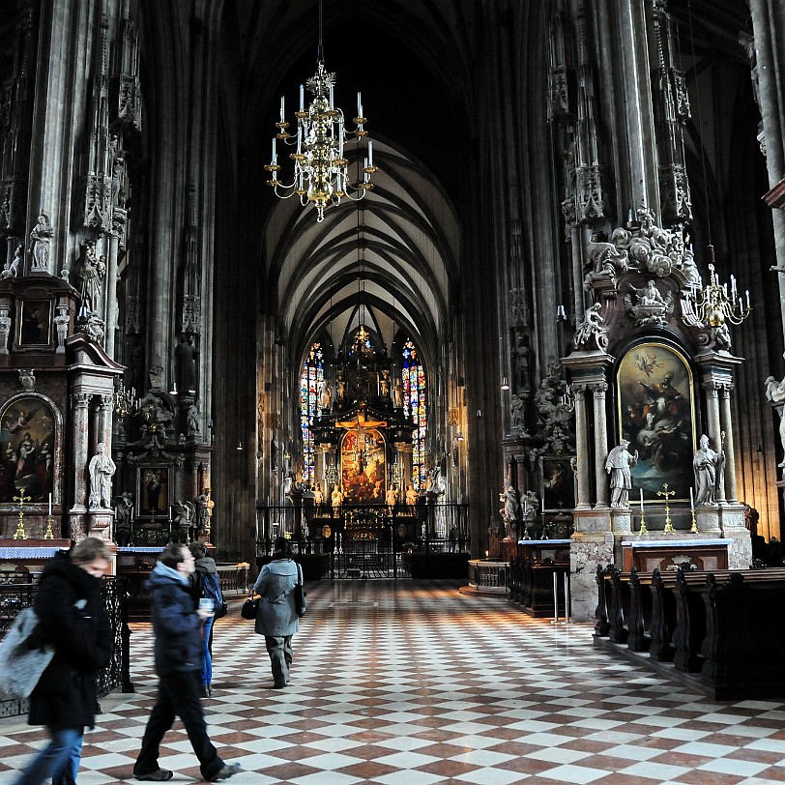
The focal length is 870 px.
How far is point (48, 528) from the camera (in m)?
13.969
